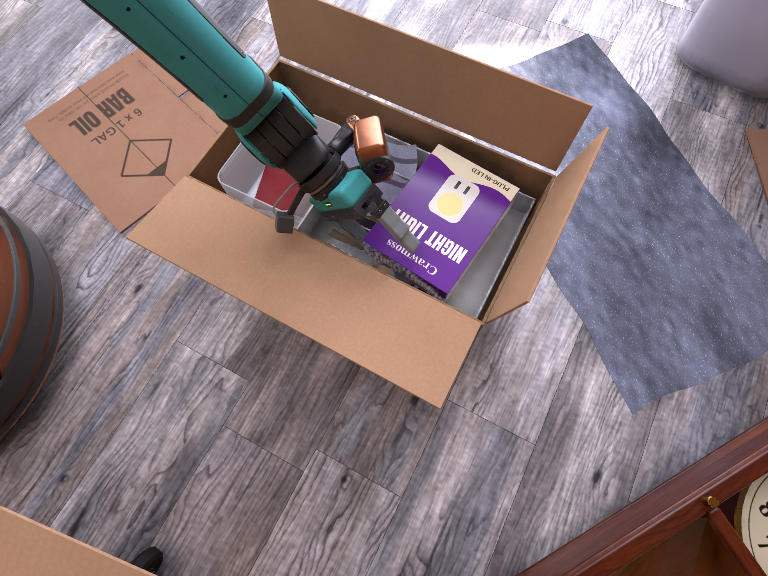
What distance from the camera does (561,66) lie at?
1.164 metres

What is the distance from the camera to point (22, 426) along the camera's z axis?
0.892m

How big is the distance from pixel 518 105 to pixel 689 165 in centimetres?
67.7

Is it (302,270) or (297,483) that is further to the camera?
(297,483)

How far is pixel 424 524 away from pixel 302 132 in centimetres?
68.9

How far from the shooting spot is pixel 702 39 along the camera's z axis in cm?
107.9

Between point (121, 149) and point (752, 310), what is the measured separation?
1.451 metres

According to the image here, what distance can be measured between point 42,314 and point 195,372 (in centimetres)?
28.8

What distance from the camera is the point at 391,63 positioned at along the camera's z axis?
67.7cm

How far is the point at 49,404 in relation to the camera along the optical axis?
2.969ft

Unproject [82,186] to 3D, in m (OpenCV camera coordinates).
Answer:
(-0.706, -0.238, 1.068)

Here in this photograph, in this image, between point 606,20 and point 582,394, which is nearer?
point 582,394

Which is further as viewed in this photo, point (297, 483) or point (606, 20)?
point (606, 20)

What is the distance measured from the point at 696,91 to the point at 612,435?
34.64 inches

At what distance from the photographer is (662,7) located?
4.024ft

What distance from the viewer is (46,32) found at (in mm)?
1245

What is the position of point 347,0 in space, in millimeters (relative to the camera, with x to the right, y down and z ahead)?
(-101, -795, 1261)

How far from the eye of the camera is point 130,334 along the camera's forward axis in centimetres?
95.0

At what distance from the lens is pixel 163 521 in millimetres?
829

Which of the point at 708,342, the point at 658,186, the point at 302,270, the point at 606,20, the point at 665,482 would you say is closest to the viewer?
the point at 302,270

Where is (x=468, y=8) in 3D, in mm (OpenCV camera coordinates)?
(230, -760, 1241)

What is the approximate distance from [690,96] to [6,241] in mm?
1515

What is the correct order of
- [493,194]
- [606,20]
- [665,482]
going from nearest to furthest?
[493,194] < [665,482] < [606,20]
